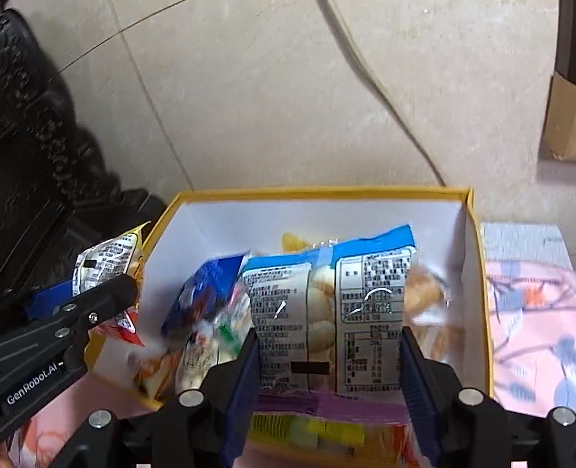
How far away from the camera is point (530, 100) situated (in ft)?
0.811

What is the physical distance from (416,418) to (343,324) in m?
0.041

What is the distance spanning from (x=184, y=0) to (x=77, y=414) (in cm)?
52.0

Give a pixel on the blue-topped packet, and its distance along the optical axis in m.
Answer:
(331, 309), 0.111 m

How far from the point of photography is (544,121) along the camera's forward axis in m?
0.255

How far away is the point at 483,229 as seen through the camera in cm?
36.5

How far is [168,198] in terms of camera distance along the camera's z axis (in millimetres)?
516

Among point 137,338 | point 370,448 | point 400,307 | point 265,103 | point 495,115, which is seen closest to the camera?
point 400,307

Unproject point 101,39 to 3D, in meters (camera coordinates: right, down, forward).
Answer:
(-0.252, -0.254, 0.319)

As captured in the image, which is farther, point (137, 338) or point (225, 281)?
point (225, 281)

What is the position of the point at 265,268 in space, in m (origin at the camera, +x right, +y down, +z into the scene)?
(-0.009, 0.014, 0.131)

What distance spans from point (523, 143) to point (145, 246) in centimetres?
43.1

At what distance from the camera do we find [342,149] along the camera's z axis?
37.0 cm

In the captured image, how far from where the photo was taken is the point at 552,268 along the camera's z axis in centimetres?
28.9

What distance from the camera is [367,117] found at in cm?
33.1

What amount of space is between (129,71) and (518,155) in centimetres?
48.8

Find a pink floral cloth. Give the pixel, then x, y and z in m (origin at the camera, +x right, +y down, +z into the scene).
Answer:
[533,331], at (0.249, 0.098, 0.254)

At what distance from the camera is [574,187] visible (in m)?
0.291

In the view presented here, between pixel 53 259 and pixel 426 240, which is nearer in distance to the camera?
pixel 426 240
